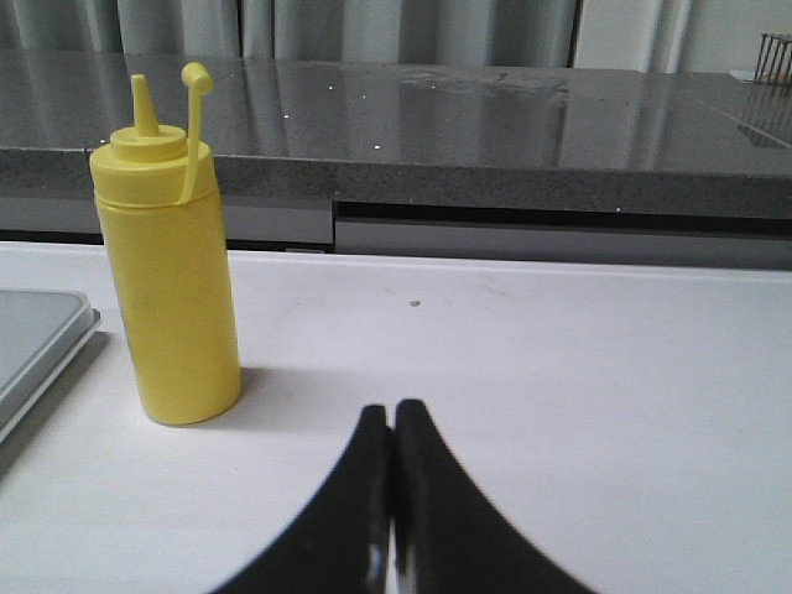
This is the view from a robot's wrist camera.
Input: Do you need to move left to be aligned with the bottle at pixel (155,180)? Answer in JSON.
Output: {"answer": true}
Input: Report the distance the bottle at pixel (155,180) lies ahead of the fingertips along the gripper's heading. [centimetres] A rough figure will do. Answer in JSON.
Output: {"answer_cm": 20}
